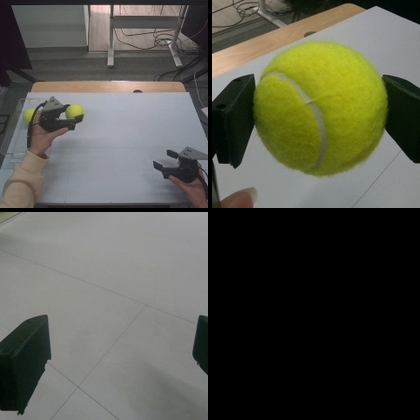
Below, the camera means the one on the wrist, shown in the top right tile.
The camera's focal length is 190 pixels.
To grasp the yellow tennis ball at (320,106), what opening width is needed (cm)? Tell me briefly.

Best guess: 6.8 cm.

